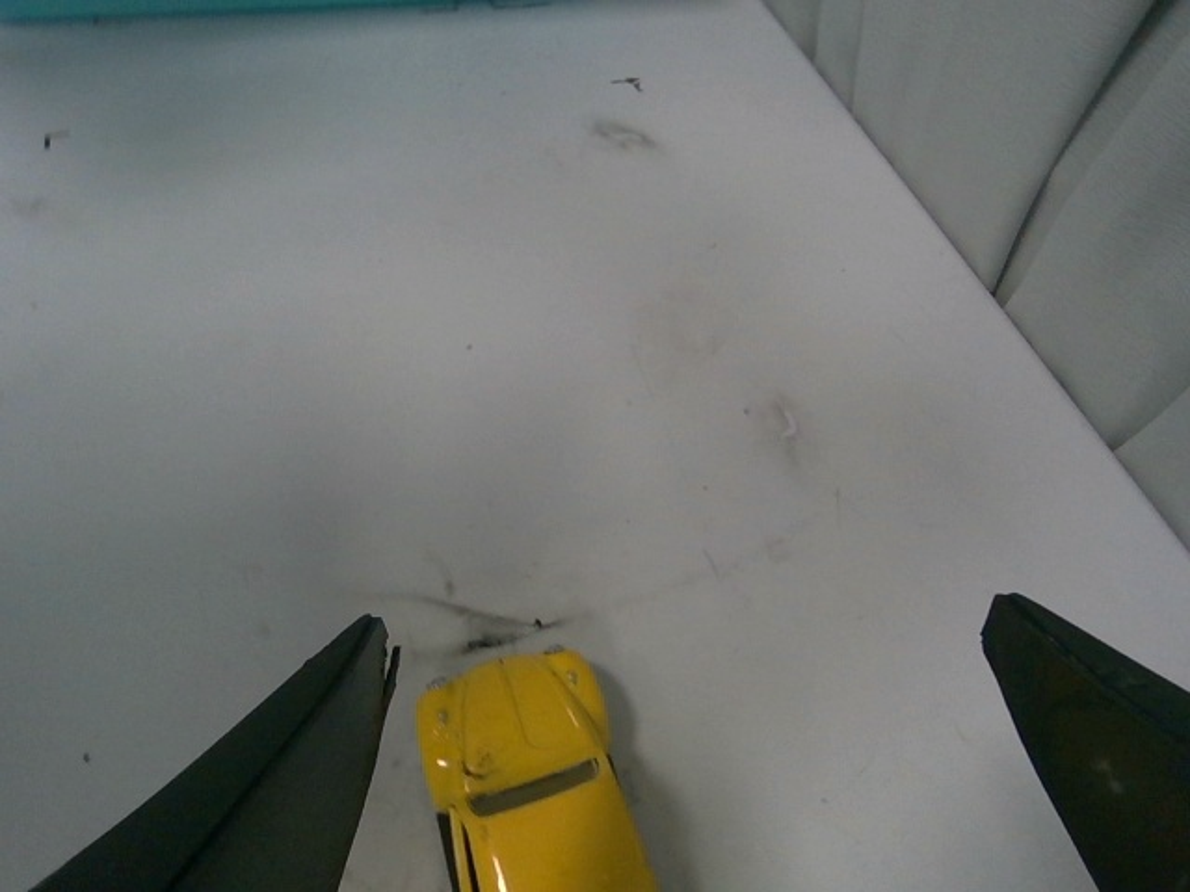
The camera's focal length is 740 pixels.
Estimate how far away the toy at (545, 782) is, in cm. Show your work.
Real span ≈ 4.0 cm
Opposite edges: (435, 811), (611, 765)
Apparent span = √((611 − 435)² + (811 − 765)²) = 182 px
Distance from the camera = focal length × real span / apparent span = 740 × 4.0 / 182 = 16.3 cm
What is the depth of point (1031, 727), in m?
0.09
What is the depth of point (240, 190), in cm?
30.6
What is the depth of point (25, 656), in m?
0.19
